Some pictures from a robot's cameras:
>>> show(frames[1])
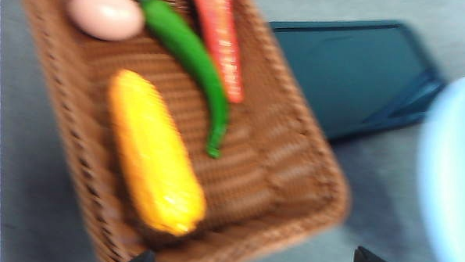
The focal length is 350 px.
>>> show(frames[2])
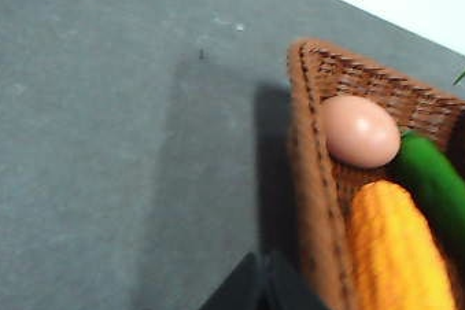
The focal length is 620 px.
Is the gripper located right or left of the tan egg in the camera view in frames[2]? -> left
